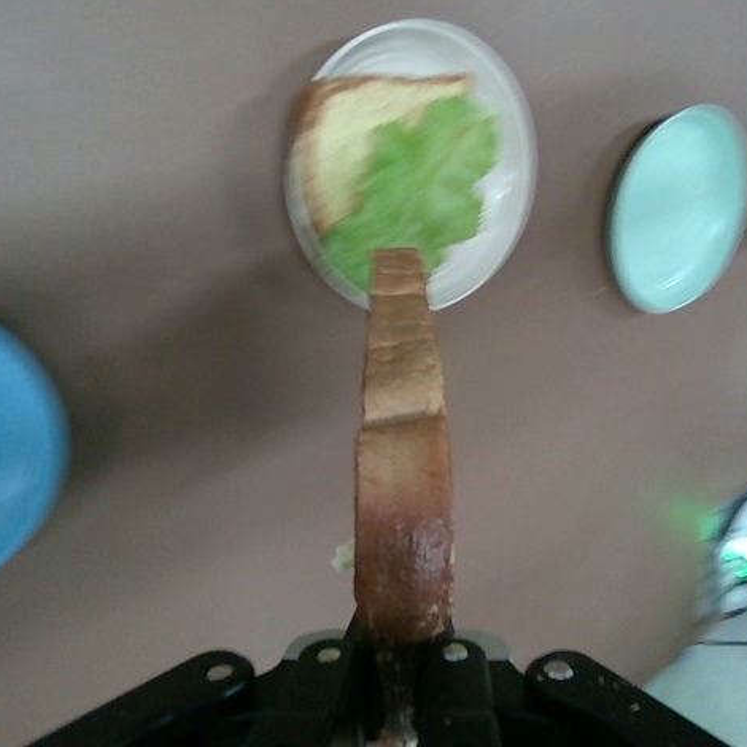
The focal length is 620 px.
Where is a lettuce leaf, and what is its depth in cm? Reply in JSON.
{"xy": [420, 202], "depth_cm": 43.5}
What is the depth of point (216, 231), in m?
0.401
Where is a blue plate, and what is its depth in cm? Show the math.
Pixel: (682, 202)
Opposite edges: (646, 310), (714, 107)
Apparent size = sqrt((714 - 646)**2 + (310 - 107)**2) = 214 px
Physical size ~ 20.9 cm
Distance = focal length * physical size / apparent size = 620 * 20.9 / 214 = 60.6 cm
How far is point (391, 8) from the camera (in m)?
0.420
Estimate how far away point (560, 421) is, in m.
0.654
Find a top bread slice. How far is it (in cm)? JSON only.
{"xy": [342, 110], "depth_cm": 38.5}
